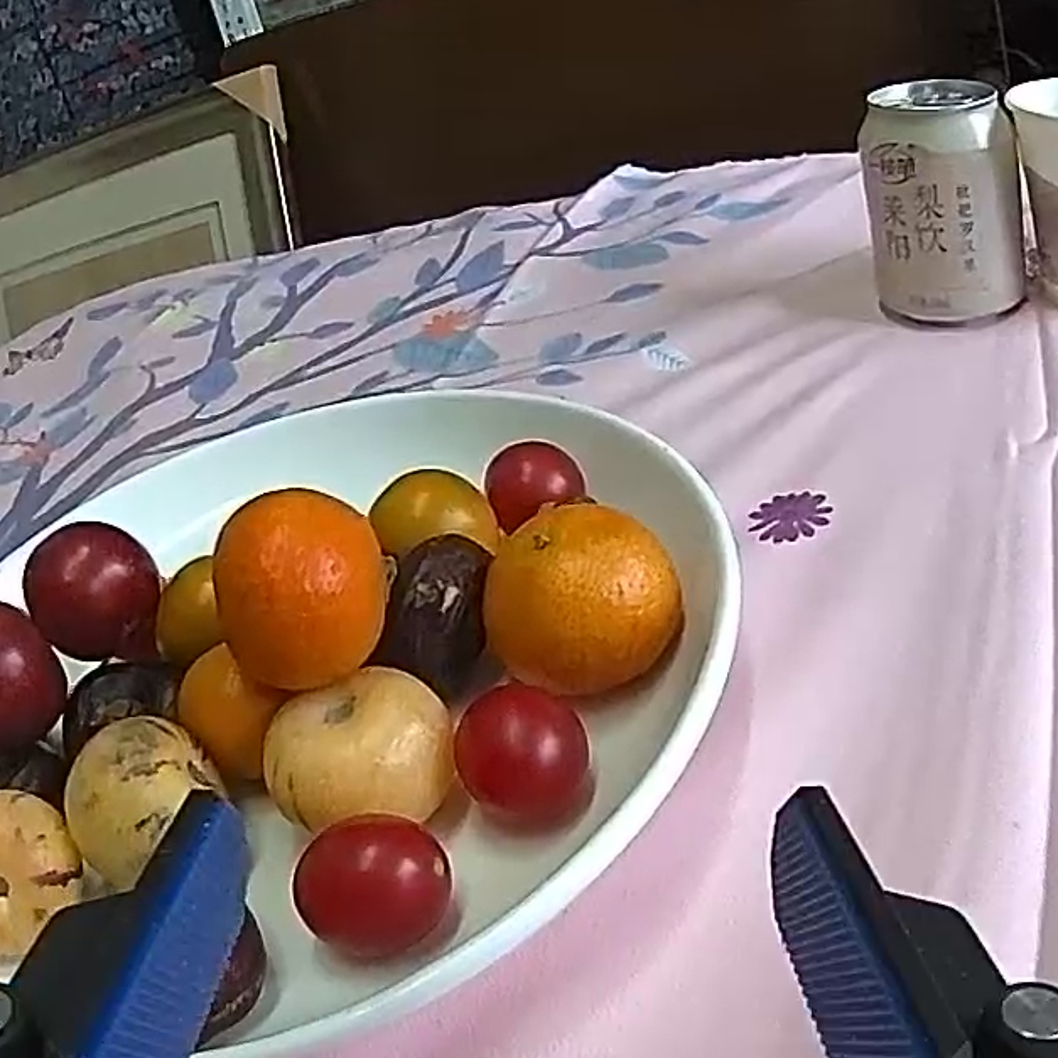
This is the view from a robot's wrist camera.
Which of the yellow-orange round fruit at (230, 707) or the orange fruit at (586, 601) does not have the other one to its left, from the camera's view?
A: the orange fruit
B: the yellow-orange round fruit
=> B
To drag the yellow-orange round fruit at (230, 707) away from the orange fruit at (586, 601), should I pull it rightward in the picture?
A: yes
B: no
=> B
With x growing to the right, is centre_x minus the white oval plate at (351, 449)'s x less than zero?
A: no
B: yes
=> A
